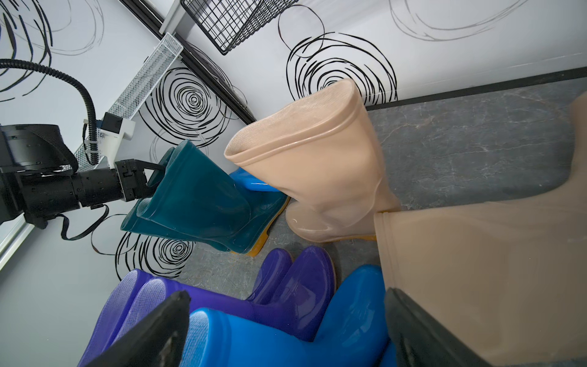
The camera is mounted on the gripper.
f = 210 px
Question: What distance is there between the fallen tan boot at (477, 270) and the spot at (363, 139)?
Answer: About 17.2 centimetres

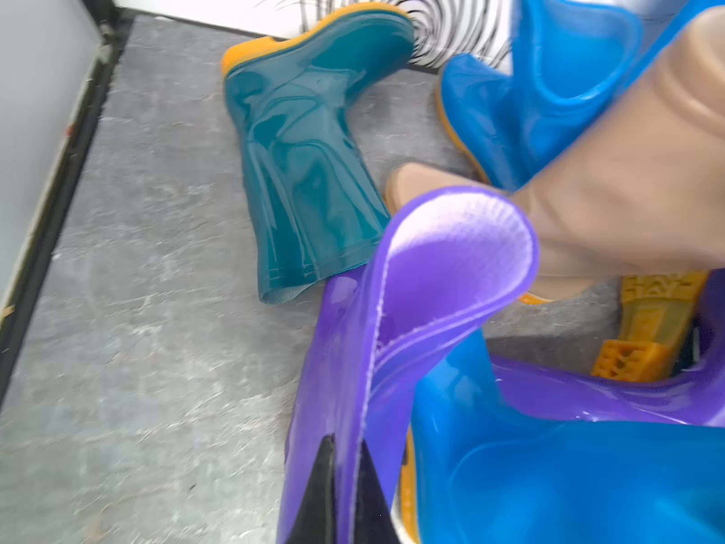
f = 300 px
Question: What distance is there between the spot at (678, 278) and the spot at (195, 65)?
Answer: About 62.7 centimetres

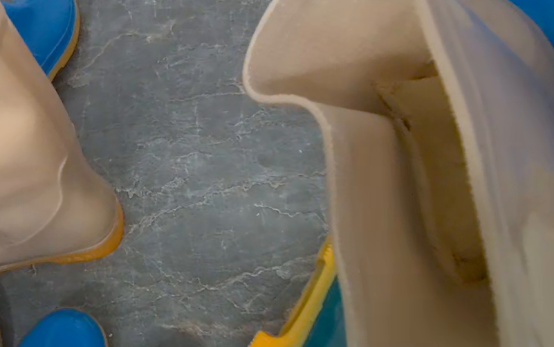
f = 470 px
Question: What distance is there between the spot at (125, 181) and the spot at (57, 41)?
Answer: About 15.5 centimetres

